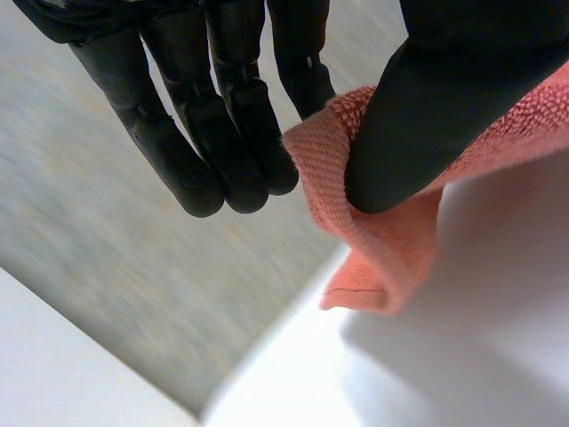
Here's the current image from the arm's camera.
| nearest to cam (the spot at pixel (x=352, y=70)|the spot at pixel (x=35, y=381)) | the spot at pixel (x=35, y=381) |
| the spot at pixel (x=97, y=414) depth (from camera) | 16.8 inches |
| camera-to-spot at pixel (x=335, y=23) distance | 22.4 inches |
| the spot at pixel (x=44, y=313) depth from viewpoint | 19.5 inches |
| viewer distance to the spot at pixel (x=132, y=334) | 21.6 inches |
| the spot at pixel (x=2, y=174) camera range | 20.0 inches |
